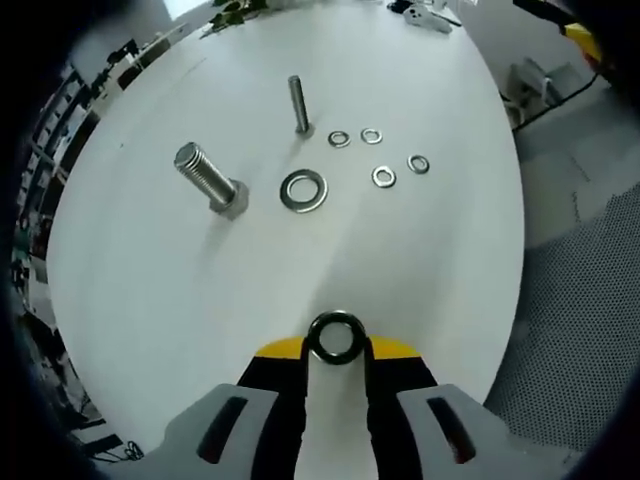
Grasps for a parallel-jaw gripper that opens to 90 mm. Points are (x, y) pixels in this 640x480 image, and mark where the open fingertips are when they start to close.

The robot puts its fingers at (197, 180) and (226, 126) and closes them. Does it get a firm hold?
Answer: No

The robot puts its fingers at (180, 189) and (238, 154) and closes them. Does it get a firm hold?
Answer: Yes

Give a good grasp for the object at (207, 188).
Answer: [[195, 212], [221, 148]]

